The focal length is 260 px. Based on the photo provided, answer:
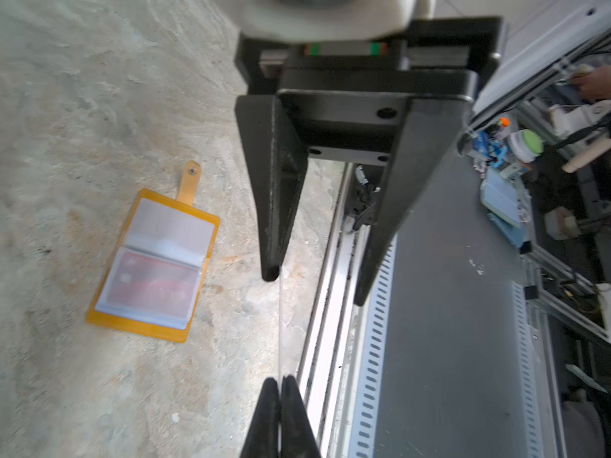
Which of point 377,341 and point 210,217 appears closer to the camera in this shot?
point 210,217

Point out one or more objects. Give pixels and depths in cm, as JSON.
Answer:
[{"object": "card holder", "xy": [141, 325], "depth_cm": 26.2}, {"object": "dark grey card", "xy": [279, 325], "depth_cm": 34.0}, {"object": "red card", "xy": [153, 283], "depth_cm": 27.5}]

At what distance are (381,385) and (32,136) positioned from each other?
55.3cm

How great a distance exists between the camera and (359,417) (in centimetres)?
34.9

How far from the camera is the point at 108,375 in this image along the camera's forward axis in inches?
9.32

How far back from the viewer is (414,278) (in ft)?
1.624

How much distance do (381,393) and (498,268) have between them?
44.3cm

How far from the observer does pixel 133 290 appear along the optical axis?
263mm

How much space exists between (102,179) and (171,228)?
0.103 m

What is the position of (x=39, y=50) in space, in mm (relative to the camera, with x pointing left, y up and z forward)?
(350, 221, 313)

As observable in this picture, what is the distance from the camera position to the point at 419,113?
0.314 feet

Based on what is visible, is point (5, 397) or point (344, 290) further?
point (344, 290)

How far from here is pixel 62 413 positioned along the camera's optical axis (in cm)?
21.0

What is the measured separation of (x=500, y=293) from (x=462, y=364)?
21.7cm

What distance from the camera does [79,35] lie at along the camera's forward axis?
1.138ft

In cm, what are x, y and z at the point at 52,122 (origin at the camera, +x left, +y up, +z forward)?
(31.4, 12.4, 29.1)

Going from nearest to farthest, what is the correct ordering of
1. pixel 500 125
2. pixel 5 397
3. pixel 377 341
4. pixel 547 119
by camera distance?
pixel 5 397
pixel 377 341
pixel 500 125
pixel 547 119

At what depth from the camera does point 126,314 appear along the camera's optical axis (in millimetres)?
255
